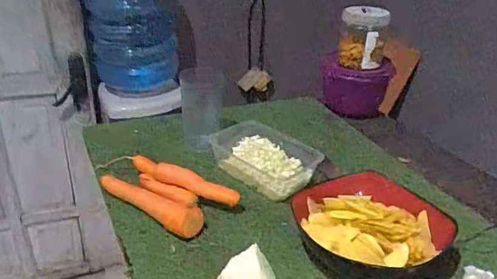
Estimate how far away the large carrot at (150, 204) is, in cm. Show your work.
Edge pixels: (100, 184), (203, 222)
True size ≈ 15.4 cm
Size in pixels = √((203 − 100)² + (222 − 184)²) = 110 px
Focal length ≈ 460 px
Depth = focal length × true size ÷ size in pixels = 460 × 15.4 ÷ 110 = 64.4 cm
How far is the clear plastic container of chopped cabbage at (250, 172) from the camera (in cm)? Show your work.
Edge pixels: (209, 135), (306, 185)
True size ≈ 18.1 cm
Size in pixels = √((306 − 209)² + (185 − 135)²) = 109 px
Depth = focal length × true size ÷ size in pixels = 460 × 18.1 ÷ 109 = 76.4 cm
